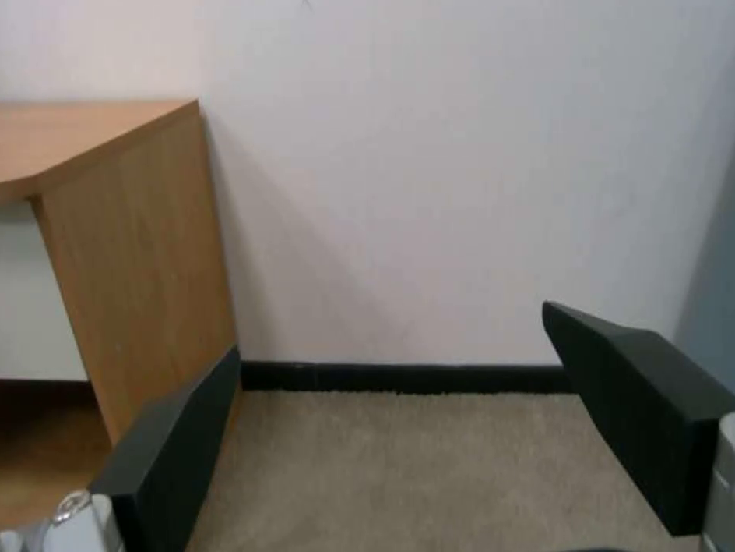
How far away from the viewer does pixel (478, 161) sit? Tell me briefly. Pixel (478, 161) is at a depth of 23.7 in.
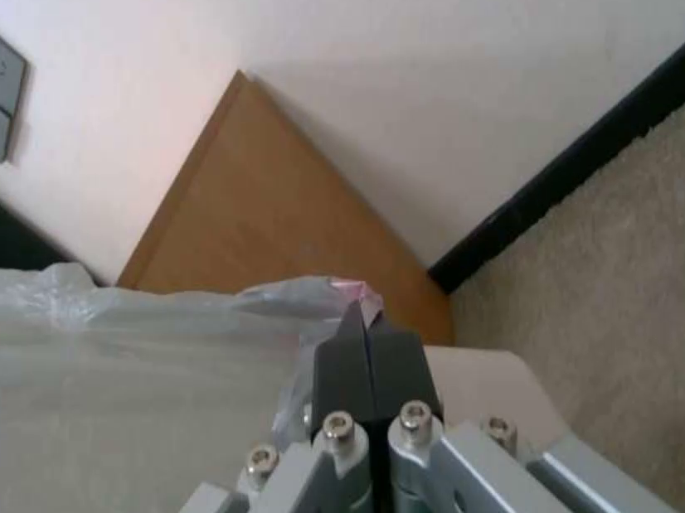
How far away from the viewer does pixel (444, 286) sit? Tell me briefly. Pixel (444, 286) is at a depth of 26.8 in.
